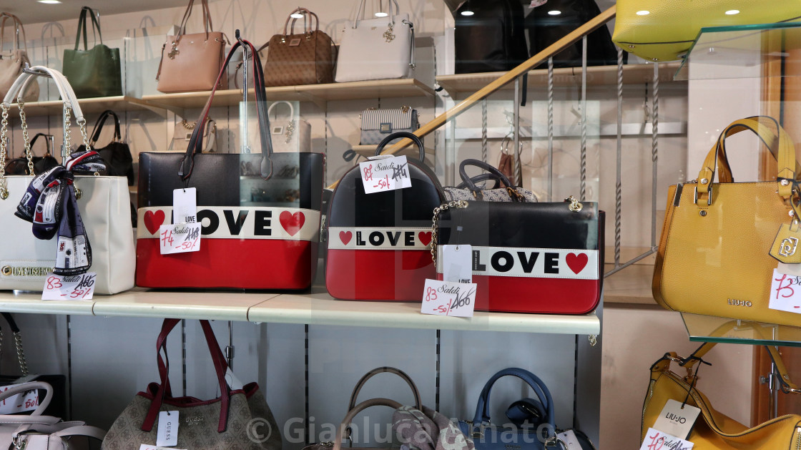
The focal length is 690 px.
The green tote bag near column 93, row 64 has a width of 0.8 ft.
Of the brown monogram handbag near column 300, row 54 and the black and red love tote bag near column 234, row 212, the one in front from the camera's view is the black and red love tote bag.
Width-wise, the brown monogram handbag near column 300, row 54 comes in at 1.0 ft.
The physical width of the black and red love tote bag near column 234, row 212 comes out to 1.2 ft.
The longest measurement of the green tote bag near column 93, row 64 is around 1.3 ft.
